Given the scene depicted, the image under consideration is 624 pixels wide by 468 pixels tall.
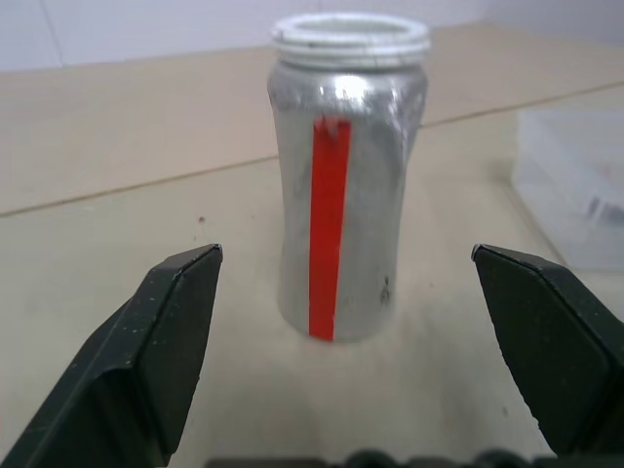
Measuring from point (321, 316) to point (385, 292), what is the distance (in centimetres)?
3.0

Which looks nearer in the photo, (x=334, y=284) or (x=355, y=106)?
(x=355, y=106)

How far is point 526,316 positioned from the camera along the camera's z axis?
8.1cm

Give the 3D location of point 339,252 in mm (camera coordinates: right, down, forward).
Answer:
(10, 6, 138)

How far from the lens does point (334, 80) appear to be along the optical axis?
0.109m

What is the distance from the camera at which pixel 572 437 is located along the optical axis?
0.218 feet

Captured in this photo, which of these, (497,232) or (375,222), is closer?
(375,222)

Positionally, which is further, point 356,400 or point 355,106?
point 356,400

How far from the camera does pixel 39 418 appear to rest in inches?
2.16

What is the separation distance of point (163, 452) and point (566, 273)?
3.33 inches

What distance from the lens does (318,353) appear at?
16.7cm

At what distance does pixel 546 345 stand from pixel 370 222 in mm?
70

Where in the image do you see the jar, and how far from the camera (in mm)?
(346, 175), 119 mm

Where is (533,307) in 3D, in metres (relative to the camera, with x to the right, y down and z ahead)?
(0.045, 0.015, 0.078)

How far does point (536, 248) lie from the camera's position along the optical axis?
21.5 cm

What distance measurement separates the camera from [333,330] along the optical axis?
164 mm

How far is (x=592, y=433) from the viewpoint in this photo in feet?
0.210

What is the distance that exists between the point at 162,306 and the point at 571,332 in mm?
71
